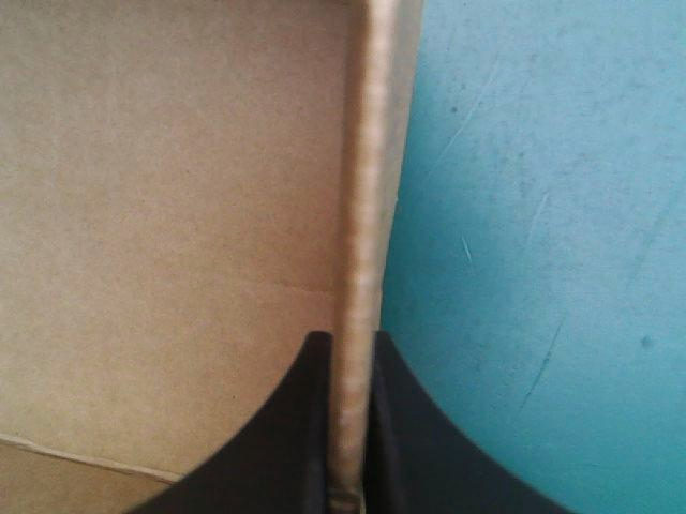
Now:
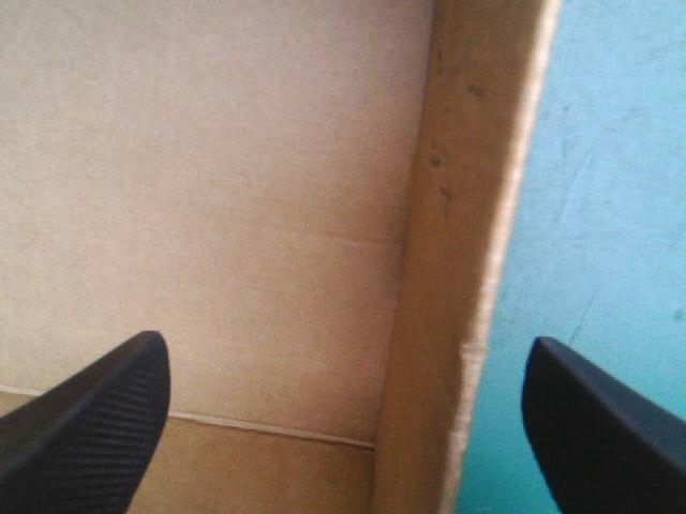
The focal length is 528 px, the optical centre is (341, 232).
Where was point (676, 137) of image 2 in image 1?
[626, 177]
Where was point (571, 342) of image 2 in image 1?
[544, 366]
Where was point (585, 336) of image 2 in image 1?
[557, 362]
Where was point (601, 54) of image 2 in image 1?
[549, 107]
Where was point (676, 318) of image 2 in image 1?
[643, 345]
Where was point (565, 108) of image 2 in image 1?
[521, 154]
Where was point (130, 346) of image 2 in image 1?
on the gripper
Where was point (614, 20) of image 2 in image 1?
[559, 78]
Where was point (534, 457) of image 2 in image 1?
on the gripper
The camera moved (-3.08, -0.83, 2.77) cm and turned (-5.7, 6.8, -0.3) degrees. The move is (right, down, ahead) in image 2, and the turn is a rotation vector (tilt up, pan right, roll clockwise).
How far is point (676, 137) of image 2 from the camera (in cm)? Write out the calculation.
Same point in image 1: (626, 177)
Lens distortion: small
Corrected for the turn = (626, 177) rotated by (5.7, -6.8, 0.3) degrees = (553, 129)
Disparity in x = 553 - 676 = -123 px
Pixels from centre = 553 - 341 = 212 px
Depth = (focal length * move right - pixels from centre * move ahead) / disparity = (528 * (-3.08) - 212 * 2.77) / (-123) = (-1626.24 - 587.24) / (-123) = -2213.48 / (-123) = 18.0 cm
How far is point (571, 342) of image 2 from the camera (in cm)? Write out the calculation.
Same point in image 1: (544, 366)
Lens distortion: small
Corrected for the turn = (544, 366) rotated by (5.7, -6.8, 0.3) degrees = (471, 308)
Disparity in x = 471 - 571 = -100 px
Pixels from centre = 471 - 341 = 130 px
Depth = (focal length * move right - pixels from centre * move ahead) / disparity = (528 * (-3.08) - 130 * 2.77) / (-100) = (-1626.24 - 360.1) / (-100) = -1986.34 / (-100) = 19.9 cm
